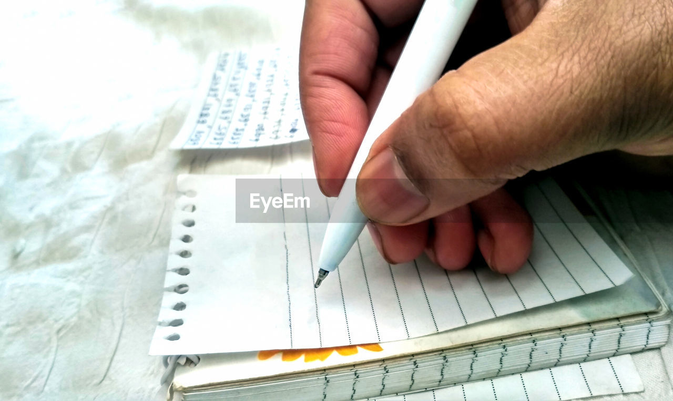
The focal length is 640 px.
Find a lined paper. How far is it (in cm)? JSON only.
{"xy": [359, 290], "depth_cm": 16.0}
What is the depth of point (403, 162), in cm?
13.5
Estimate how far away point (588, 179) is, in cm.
18.6
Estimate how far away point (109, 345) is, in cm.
15.8
